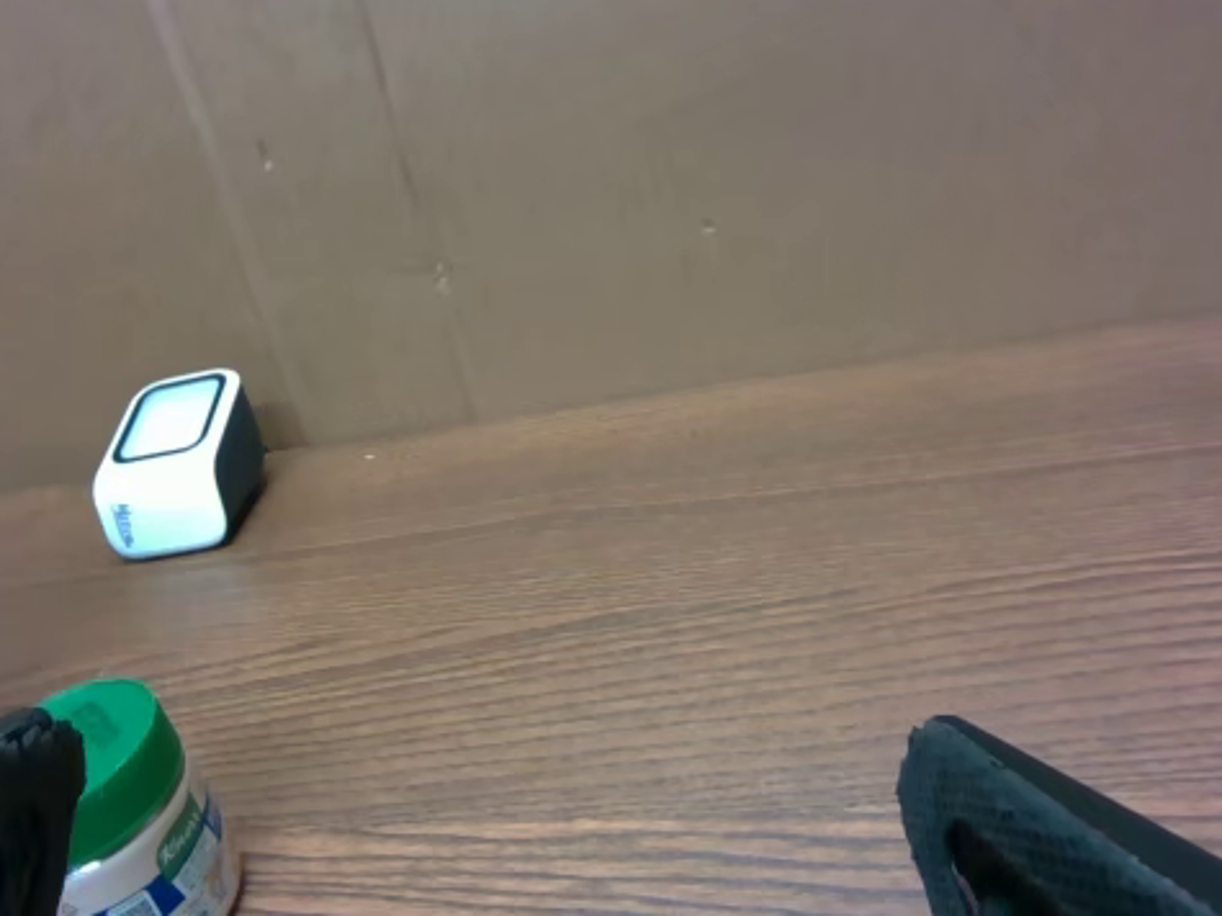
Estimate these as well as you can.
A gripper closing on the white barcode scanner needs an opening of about 118 mm.
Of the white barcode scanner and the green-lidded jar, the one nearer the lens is the green-lidded jar.
